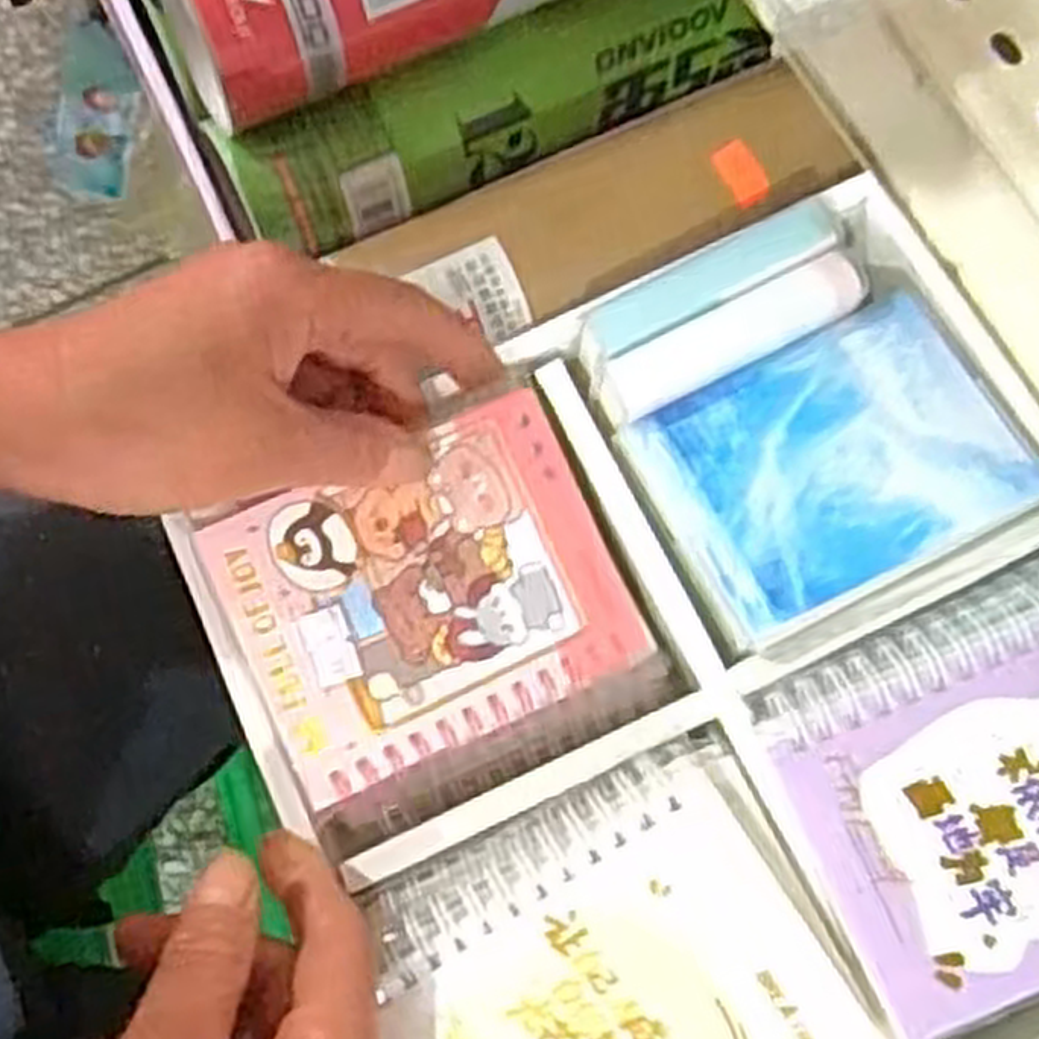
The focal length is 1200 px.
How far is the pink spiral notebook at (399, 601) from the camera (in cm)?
35.7
